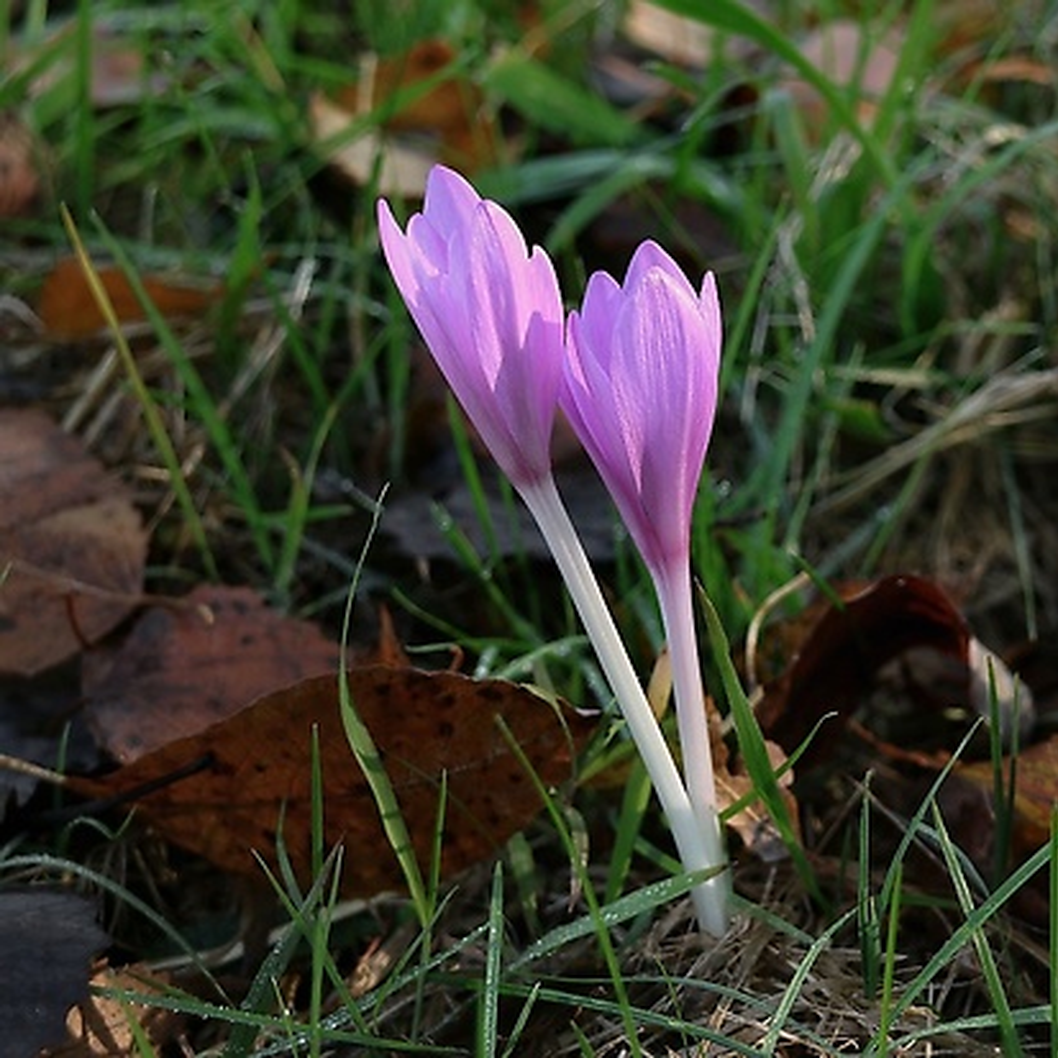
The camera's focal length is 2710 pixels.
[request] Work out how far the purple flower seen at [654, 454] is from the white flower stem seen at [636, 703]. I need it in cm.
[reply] Approximately 4.3 centimetres.
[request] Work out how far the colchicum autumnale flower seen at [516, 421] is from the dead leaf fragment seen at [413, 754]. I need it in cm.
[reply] Approximately 7.4 centimetres.
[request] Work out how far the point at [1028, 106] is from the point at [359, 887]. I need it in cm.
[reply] Approximately 32.3 centimetres.
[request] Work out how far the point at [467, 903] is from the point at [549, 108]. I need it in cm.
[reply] Approximately 24.1 centimetres.
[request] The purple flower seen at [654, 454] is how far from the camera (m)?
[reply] Approximately 0.448 metres.
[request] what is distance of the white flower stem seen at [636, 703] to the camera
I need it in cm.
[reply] Approximately 45.8 centimetres.
